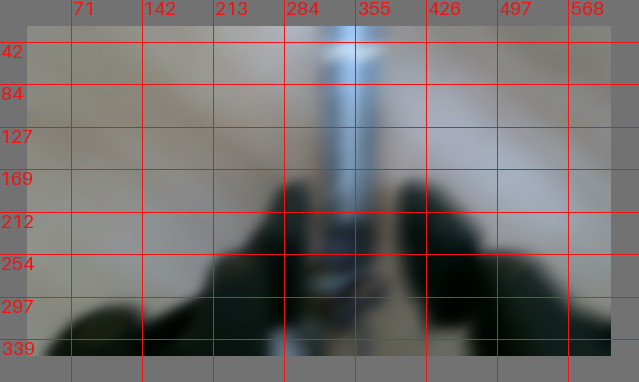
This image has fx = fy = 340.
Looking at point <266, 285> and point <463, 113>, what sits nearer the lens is point <266, 285>.
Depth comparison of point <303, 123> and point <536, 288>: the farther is point <303, 123>.
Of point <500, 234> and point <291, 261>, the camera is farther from point <500, 234>.
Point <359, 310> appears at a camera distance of 118 mm.
